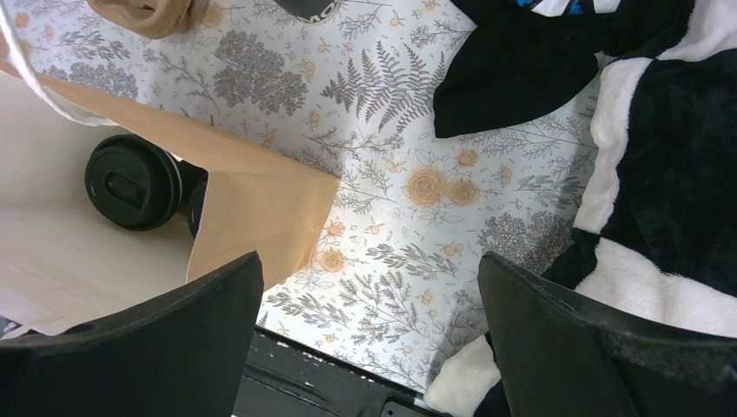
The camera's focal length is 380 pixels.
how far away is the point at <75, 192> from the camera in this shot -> The point at <75, 192> sits about 342 mm away.
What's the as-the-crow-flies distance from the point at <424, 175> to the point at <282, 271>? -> Roughly 189 mm.
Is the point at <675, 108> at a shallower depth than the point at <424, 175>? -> yes
